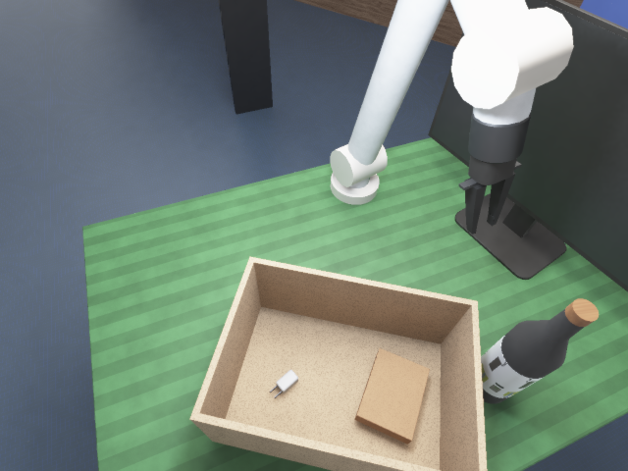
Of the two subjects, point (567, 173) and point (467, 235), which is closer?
point (567, 173)

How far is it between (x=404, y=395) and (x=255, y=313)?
306 millimetres

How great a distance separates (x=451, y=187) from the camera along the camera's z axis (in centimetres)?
100.8

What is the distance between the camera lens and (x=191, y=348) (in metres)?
0.728

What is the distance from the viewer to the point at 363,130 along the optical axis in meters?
0.791

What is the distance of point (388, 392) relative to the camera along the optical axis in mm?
657

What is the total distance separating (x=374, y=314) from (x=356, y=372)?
0.112 metres

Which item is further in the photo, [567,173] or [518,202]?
[518,202]

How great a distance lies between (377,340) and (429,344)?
101 millimetres

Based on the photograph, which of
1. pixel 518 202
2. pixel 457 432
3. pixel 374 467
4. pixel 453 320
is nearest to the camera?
pixel 374 467

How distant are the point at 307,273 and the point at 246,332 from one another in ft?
0.545

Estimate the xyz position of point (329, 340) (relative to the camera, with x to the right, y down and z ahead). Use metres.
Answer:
(0.029, 0.202, 0.745)

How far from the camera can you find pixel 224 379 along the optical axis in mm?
599

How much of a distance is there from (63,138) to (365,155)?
6.948 ft

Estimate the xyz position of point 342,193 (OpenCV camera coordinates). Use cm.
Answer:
(7.1, -10.2, 93.9)

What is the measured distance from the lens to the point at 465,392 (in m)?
0.571

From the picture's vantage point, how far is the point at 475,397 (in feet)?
1.744

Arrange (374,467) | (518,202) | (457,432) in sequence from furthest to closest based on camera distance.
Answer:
(518,202)
(457,432)
(374,467)

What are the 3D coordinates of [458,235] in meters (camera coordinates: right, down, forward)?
(0.343, 0.001, 0.913)

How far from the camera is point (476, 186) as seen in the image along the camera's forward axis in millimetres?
589

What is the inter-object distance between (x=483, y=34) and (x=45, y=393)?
1712 mm

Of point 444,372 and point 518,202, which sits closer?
point 444,372

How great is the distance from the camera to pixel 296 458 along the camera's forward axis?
0.592 m
